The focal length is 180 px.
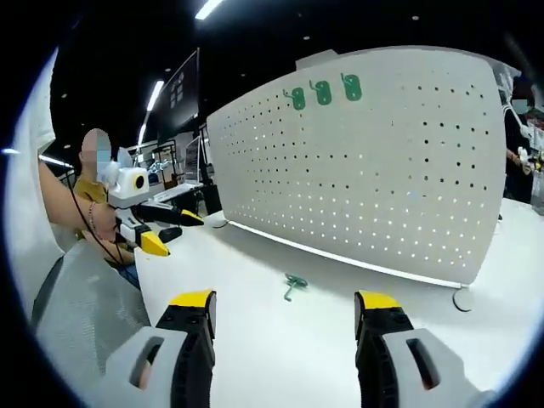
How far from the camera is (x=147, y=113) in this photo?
292.6cm

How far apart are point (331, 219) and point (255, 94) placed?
1.028 ft

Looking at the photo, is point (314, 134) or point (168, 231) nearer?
point (314, 134)

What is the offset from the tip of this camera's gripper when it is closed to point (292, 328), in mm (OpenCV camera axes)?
(4, 111, 82)

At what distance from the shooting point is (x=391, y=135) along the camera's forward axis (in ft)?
0.67

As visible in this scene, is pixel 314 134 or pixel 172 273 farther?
pixel 172 273

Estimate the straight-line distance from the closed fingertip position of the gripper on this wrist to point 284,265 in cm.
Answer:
23.7

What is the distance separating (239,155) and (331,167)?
26.0cm

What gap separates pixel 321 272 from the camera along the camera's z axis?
319mm

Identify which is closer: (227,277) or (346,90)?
(346,90)

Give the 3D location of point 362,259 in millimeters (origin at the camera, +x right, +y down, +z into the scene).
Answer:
(152, 96, 306)

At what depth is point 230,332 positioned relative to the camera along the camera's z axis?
20.6 centimetres

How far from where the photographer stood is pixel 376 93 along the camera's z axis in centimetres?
19.3

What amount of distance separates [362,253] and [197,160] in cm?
83.1

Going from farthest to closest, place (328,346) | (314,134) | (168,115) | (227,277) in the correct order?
(168,115) > (227,277) > (314,134) > (328,346)

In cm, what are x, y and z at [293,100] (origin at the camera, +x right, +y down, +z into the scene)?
(2.2, -19.9, 28.8)

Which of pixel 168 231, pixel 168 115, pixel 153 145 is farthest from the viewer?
pixel 153 145

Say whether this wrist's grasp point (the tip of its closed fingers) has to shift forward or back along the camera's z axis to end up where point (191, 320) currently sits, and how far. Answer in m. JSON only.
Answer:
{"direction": "back", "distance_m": 0.064}

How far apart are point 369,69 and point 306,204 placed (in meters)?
0.27

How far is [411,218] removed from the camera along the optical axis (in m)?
0.22

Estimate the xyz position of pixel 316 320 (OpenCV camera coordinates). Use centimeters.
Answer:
(4.9, 15.8, 21.7)

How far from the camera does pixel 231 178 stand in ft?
1.67

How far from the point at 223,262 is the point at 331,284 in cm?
24.3

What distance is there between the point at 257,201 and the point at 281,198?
0.280 feet

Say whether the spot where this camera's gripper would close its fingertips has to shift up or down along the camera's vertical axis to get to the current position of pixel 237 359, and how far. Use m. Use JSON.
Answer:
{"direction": "down", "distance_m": 0.137}

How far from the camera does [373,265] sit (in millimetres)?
293

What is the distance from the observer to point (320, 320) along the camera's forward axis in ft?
0.71
